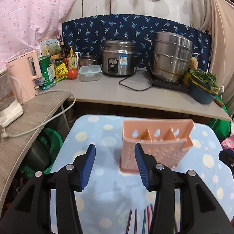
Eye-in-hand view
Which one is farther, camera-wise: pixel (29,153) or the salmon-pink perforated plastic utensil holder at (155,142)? Pixel (29,153) is farther.
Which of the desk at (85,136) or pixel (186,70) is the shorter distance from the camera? Looks like the desk at (85,136).
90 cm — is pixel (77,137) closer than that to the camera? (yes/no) Yes
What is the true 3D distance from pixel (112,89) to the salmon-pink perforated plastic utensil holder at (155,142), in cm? Looks like 45.4 cm.
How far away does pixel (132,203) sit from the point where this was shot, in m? That's 0.213 m.
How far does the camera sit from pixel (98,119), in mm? Depth: 460 mm.
